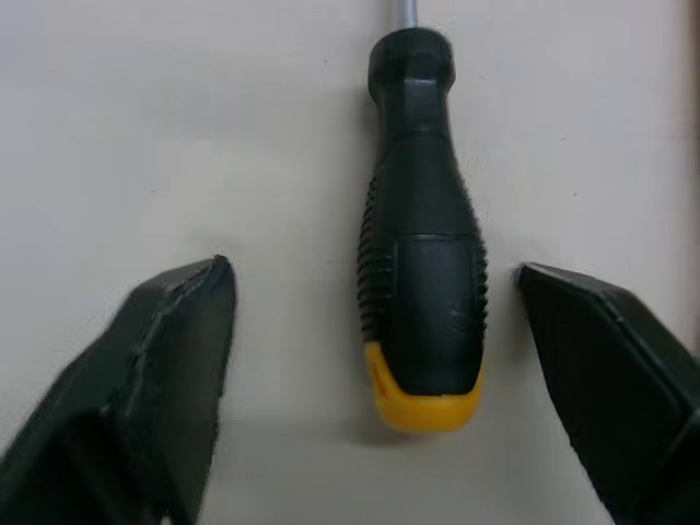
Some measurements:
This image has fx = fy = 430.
Operator: Guess the length of the screwdriver at x=420, y=296.
Robot: 87 mm
Operator: Quick one: is the screwdriver at x=420, y=296 under 50 mm wide?
Robot: Yes
